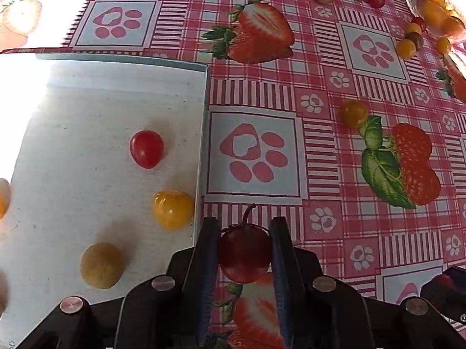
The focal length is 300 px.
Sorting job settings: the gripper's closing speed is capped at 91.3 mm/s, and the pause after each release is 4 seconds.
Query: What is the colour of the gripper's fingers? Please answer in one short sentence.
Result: The gripper's fingers are black.
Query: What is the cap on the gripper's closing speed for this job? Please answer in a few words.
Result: 91.3 mm/s
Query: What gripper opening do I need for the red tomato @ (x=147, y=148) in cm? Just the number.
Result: 2.2
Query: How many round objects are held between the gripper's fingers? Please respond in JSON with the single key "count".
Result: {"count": 1}
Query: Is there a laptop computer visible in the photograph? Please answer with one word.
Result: No
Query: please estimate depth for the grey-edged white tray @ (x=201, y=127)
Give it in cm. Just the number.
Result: 20.9
